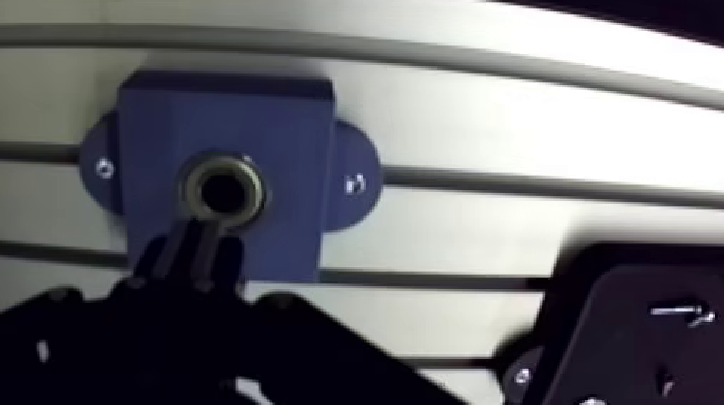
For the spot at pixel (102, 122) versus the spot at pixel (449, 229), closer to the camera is the spot at pixel (102, 122).
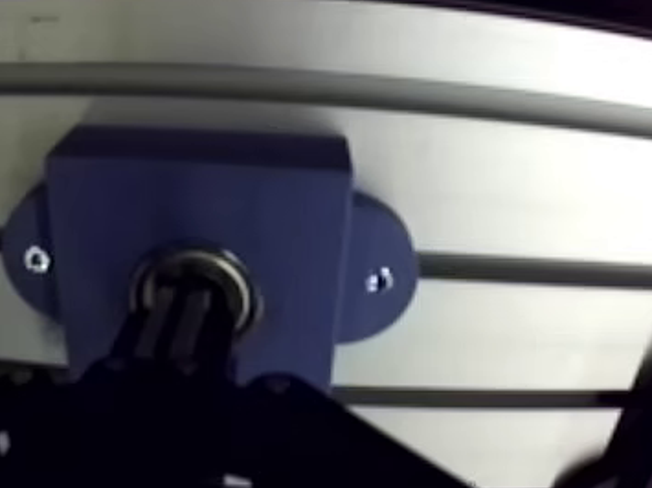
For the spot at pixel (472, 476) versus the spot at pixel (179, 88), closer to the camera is the spot at pixel (179, 88).
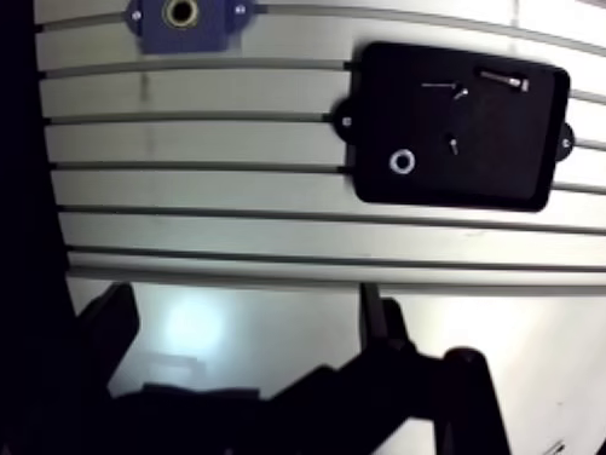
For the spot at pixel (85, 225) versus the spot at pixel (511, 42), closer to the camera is the spot at pixel (511, 42).
